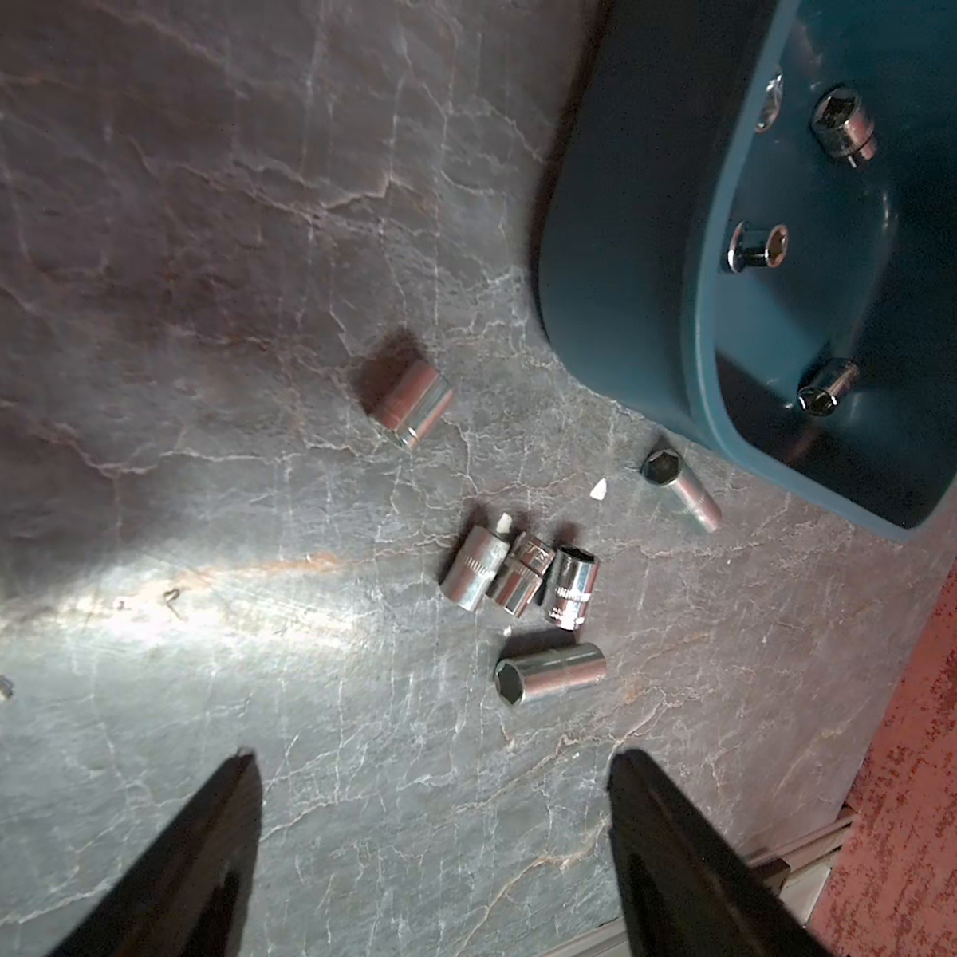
Q: L/R offset to the short socket at (576, 566) from the tips? Tell me briefly.
A: 0.052 meters to the right.
Q: tcp to the short socket at (576, 566) along the approach axis, how far
Tell me briefly.
A: About 0.099 meters.
